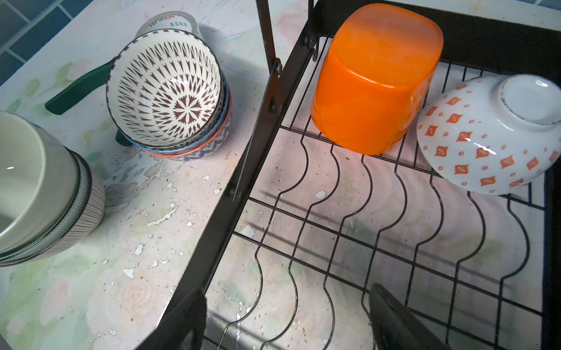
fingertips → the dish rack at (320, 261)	12.5 cm.
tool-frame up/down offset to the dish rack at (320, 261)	7.7 cm down.
